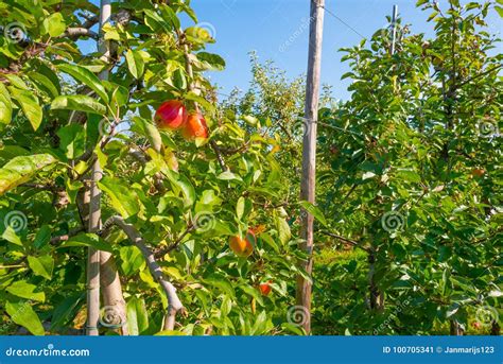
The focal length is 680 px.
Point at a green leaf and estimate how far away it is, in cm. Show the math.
Position in the image: (77, 104)
Edge pixels: (52, 102), (105, 107)
Span in the image = √((105 - 52)² + (107 - 102)²) = 53 px
Actual span ≈ 10.2 cm
Depth = focal length × actual span / span in the image = 680 × 10.2 / 53 = 130.9 cm
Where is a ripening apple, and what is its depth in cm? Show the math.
Position in the image: (171, 115)
Edge pixels: (156, 123), (185, 107)
Span in the image = √((185 - 156)² + (123 - 107)²) = 33 px
Actual span ≈ 7.5 cm
Depth = focal length × actual span / span in the image = 680 × 7.5 / 33 = 154.5 cm
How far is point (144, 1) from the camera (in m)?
1.571
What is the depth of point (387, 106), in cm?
229.3
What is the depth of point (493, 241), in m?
2.131
